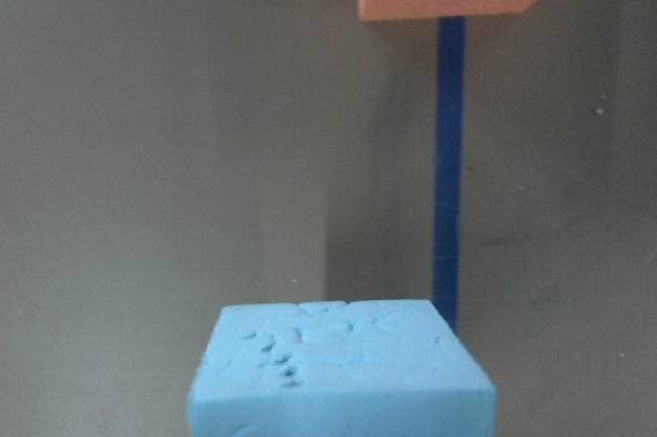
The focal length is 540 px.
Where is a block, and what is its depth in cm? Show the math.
Pixel: (340, 415)
Opposite edges: (191, 426), (492, 426)
Span in the image = 492 - 191 = 301 px
Actual span ≈ 6.0 cm
Distance from the camera = focal length × actual span / span in the image = 540 × 6.0 / 301 = 10.8 cm
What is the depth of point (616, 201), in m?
0.211
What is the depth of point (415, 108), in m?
0.211
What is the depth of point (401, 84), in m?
0.211
